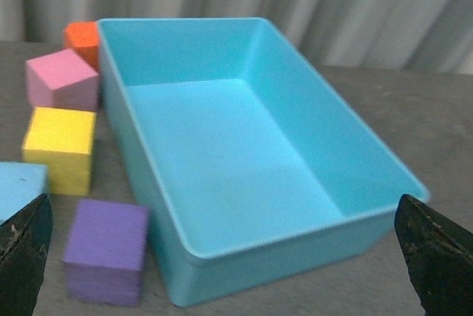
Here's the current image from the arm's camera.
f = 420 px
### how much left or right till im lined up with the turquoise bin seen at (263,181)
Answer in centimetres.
right by 8.7

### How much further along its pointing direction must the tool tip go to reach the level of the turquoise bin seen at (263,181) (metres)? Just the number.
0.309

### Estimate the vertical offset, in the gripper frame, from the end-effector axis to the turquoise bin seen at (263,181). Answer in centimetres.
down by 24.6

